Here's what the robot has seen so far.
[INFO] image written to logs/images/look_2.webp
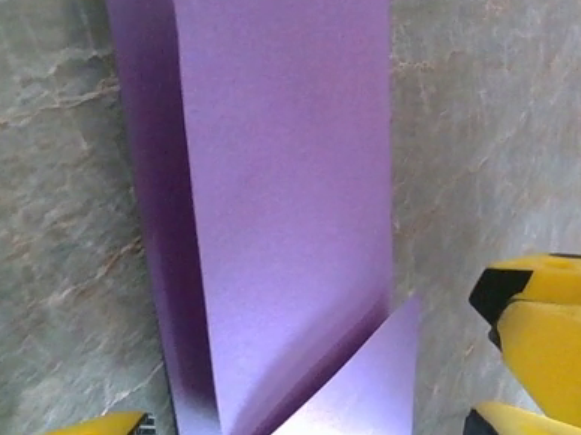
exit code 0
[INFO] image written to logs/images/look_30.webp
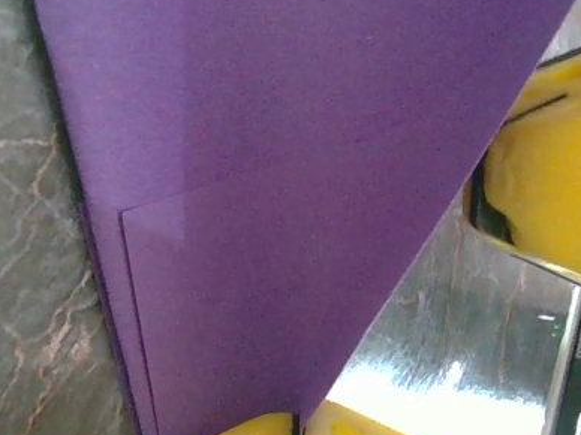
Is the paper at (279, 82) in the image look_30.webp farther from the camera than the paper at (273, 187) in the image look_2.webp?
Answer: no
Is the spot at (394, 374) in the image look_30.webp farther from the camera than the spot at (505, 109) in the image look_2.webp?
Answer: no
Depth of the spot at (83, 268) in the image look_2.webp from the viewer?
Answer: 10.4 centimetres
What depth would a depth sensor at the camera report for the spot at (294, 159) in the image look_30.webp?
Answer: 8.3 centimetres
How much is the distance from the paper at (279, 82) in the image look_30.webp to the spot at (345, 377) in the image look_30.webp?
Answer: 7.1 centimetres
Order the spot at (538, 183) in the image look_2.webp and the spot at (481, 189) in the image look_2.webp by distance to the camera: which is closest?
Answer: the spot at (481, 189) in the image look_2.webp
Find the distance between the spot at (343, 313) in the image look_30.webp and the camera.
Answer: 8.9 centimetres
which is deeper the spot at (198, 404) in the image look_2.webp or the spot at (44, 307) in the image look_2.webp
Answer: the spot at (198, 404) in the image look_2.webp
